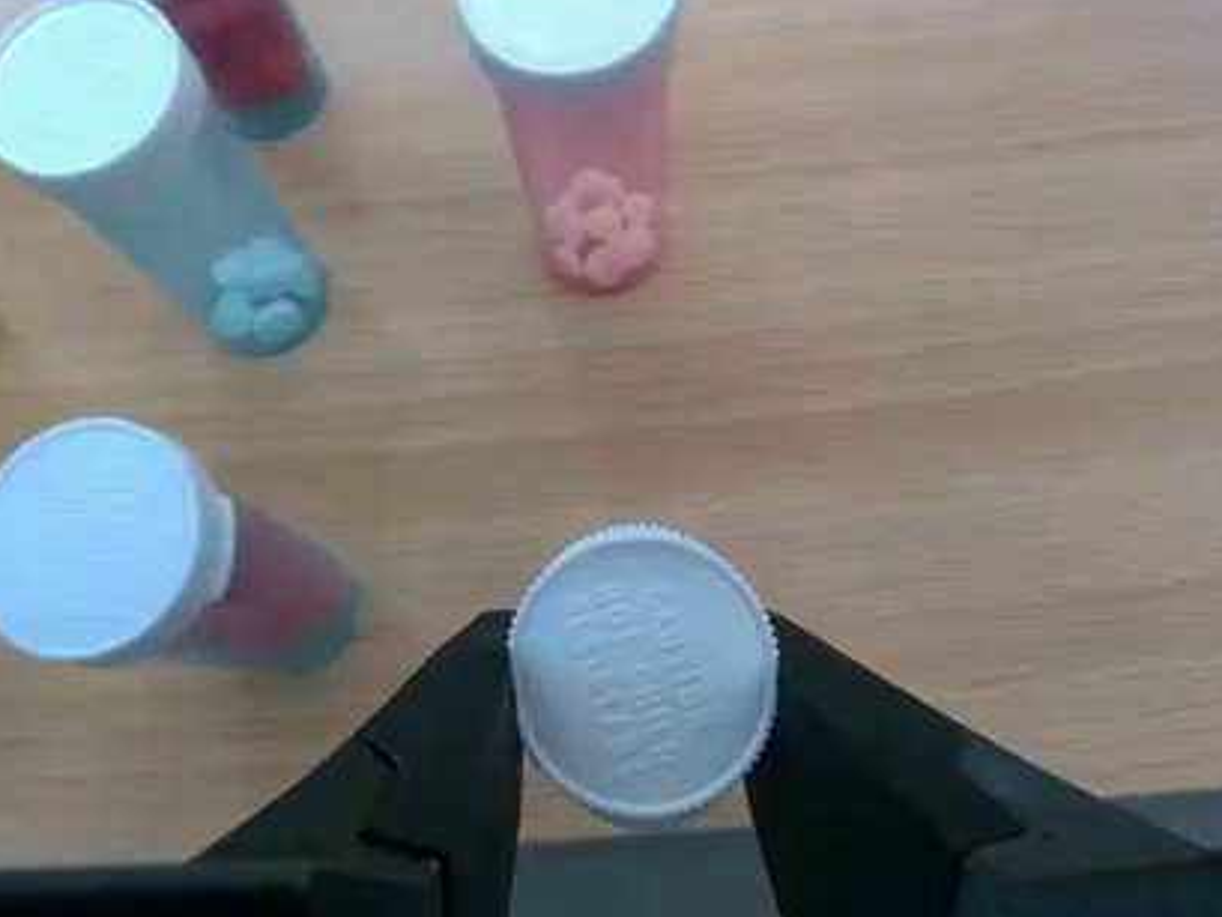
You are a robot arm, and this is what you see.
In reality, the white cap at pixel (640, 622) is 2.7 centimeters wide.
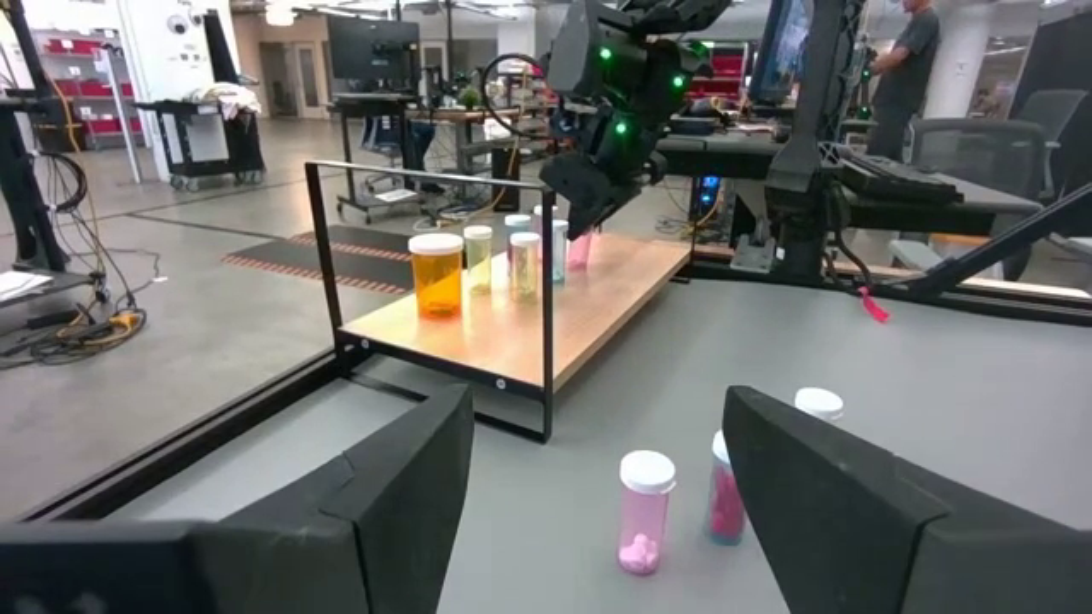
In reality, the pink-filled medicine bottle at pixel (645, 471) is 2.3 centimeters wide.
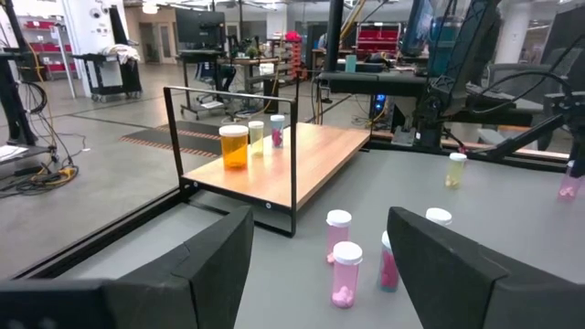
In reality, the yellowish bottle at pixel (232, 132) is 4.1 centimeters wide.
